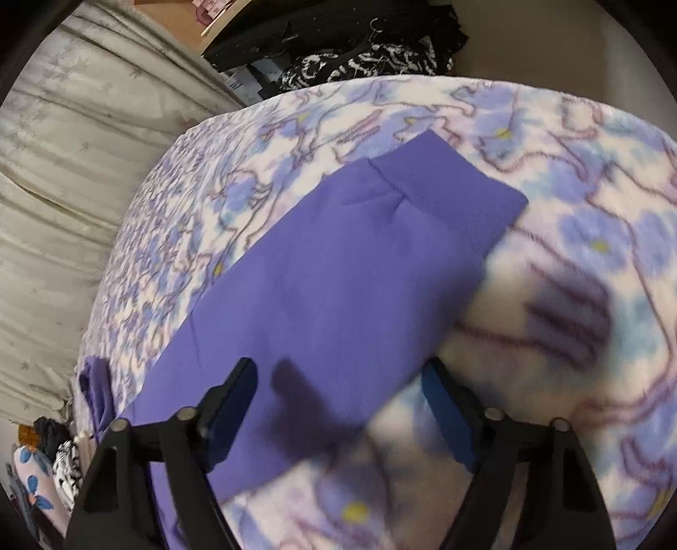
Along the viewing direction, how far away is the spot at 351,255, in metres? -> 0.131
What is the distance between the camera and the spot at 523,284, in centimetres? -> 9.0
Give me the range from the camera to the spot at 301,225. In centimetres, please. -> 16.0
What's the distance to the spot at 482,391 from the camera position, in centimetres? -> 8.7
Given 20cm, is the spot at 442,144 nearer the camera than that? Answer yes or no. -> Yes.
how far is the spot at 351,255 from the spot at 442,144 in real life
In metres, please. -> 0.091
